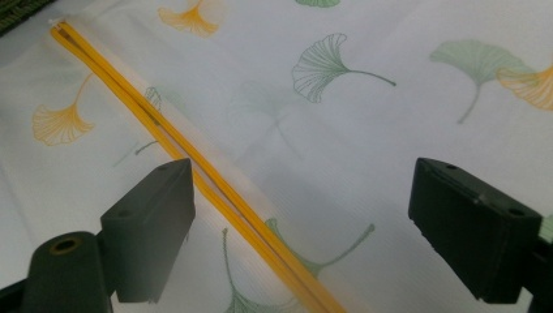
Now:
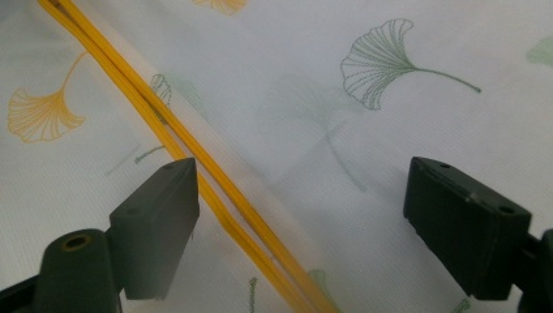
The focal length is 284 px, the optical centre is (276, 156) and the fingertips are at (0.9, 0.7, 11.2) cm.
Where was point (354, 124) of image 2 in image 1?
[300, 114]
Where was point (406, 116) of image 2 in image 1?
[340, 106]
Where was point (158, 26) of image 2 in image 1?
[149, 49]
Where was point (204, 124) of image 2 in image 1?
[187, 122]
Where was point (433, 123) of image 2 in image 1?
[360, 110]
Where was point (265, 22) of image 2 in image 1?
[233, 42]
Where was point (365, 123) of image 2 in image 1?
[308, 113]
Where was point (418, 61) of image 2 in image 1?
[350, 65]
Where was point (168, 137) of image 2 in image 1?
[160, 134]
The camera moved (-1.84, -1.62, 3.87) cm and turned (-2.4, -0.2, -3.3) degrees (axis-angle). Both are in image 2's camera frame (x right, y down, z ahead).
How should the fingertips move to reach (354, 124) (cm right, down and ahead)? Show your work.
In image 1: (300, 114)
Lens distortion: small
Without the rotation = (300, 114) rotated by (2.4, 0.2, 3.3) degrees = (304, 103)
Disparity in x = 304 − 354 = -50 px
Pixels from centre = 304 − 276 = 28 px
Depth = (focal length × move right − pixels from centre × move ahead) / disparity = (284 × (-1.84) − 28 × 3.87) / (-50) = (-522.56 − 108.36) / (-50) = -630.92 / (-50) = 12.6 cm
Right of the camera = (x − centre x) × depth / focal length = (354 − 276) × 12.6 / 284 = 3.5 cm
Down from the camera = (y − centre y) × depth / focal length = (124 − 156) × 12.6 / 284 = -1.4 cm
Offset = (right, down, depth) − fingertips = (3.5, -1.4, 12.6) − (0.9, 0.7, 11.2) = (2.6, -2.1, 1.4) cm
Between the fingers? no
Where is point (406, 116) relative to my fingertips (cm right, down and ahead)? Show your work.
In image 1: (340, 106)
Lens distortion: small
Without the rotation = (340, 106) rotated by (2.4, 0.2, 3.3) degrees = (345, 97)
Disparity in x = 345 − 406 = -61 px
Pixels from centre = 345 − 276 = 69 px
Depth = (focal length × move right − pixels from centre × move ahead) / disparity = (284 × (-1.84) − 69 × 3.87) / (-61) = (-522.56 − 267.03) / (-61) = -789.59 / (-61) = 12.9 cm
Right of the camera = (x − centre x) × depth / focal length = (406 − 276) × 12.9 / 284 = 5.9 cm
Down from the camera = (y − centre y) × depth / focal length = (116 − 156) × 12.9 / 284 = -1.8 cm
Offset = (right, down, depth) − fingertips = (5.9, -1.8, 12.9) − (0.9, 0.7, 11.2) = (5.0, -2.5, 1.7) cm
Between the fingers? no
